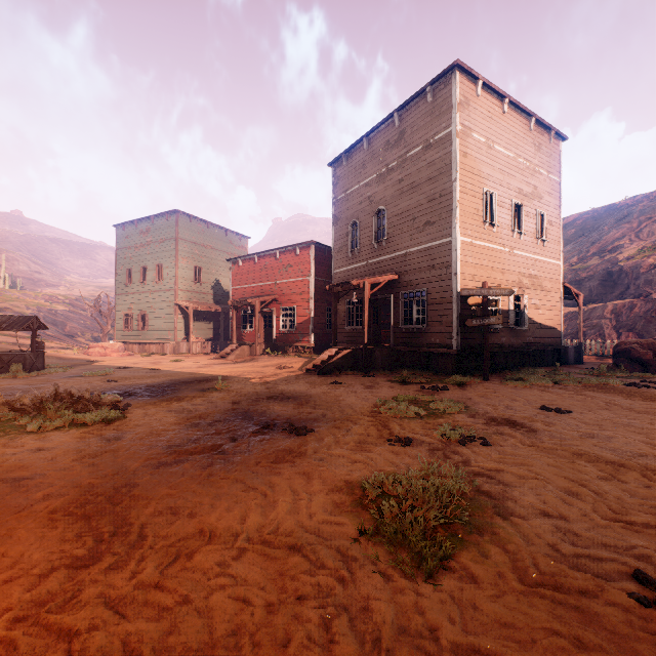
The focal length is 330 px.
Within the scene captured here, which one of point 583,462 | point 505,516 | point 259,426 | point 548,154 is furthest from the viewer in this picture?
point 548,154

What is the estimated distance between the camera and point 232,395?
27.5 ft

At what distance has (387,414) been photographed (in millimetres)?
6637

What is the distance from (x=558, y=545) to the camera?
8.52 ft

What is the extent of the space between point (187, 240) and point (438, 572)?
28163mm

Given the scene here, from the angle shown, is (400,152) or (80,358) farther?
(80,358)

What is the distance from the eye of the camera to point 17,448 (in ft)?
15.6

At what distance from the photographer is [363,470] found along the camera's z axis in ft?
13.0

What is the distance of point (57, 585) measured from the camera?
2152 millimetres

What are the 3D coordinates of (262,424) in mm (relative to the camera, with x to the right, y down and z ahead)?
(-1184, 1763, 5969)

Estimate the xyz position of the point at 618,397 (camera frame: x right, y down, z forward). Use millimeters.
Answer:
(7177, 1709, 8102)

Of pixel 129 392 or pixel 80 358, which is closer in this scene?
pixel 129 392

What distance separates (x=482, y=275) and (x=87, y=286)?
274ft

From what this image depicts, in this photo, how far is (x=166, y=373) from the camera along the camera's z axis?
12.7 meters

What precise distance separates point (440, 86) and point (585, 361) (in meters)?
16.0

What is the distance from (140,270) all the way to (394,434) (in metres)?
28.3

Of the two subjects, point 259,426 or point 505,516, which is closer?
point 505,516

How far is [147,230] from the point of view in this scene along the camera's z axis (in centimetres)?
2708

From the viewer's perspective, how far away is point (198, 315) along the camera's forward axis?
2714 cm

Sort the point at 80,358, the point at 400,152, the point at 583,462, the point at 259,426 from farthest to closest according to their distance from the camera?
the point at 80,358 → the point at 400,152 → the point at 259,426 → the point at 583,462

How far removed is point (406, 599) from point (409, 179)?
46.7ft

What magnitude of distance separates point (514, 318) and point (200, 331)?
22.9 m

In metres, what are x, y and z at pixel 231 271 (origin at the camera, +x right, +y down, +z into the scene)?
(-7.24, -4.25, 24.53)
